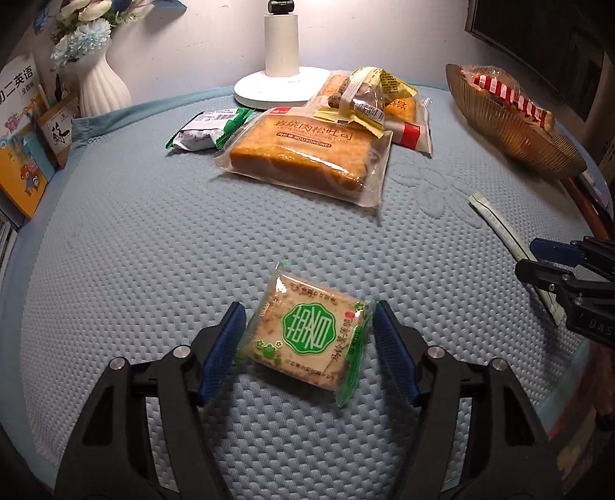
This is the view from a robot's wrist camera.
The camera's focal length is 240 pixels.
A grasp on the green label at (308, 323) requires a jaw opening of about 2 centimetres.
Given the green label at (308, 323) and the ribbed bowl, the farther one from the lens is the ribbed bowl.
